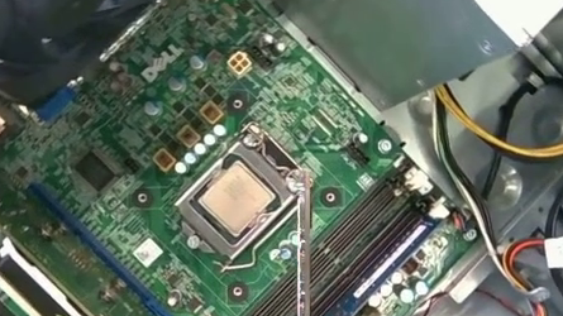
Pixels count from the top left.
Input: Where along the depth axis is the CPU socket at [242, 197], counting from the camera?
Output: 11.0 in
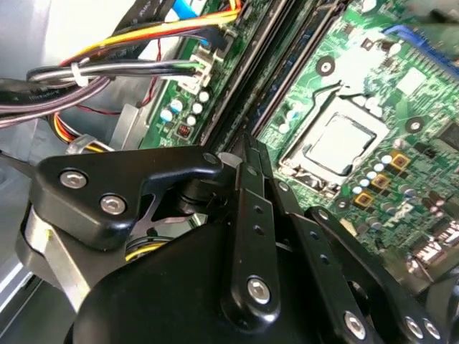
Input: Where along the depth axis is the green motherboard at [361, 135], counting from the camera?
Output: 7.4 in
